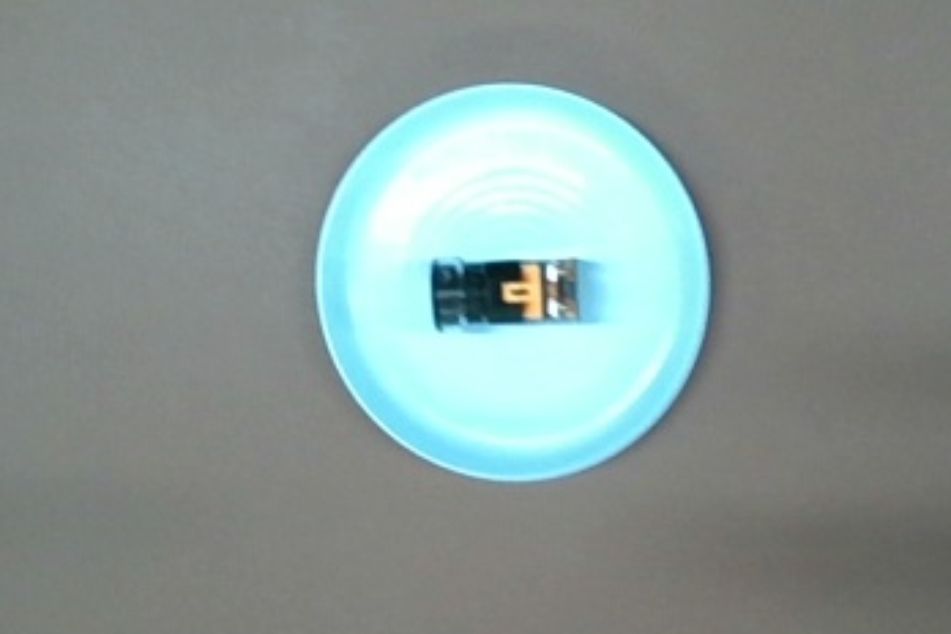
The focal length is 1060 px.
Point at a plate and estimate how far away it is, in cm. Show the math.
Position in the image: (383, 373)
Opposite edges: (372, 141), (654, 423)
Size in the image = √((654 - 372)² + (423 - 141)²) = 399 px
Real size ≈ 18.7 cm
Depth = focal length · real size / size in the image = 1060 · 18.7 / 399 = 49.7 cm
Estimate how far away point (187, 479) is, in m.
0.542
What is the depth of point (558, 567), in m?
0.536
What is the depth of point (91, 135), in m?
0.517
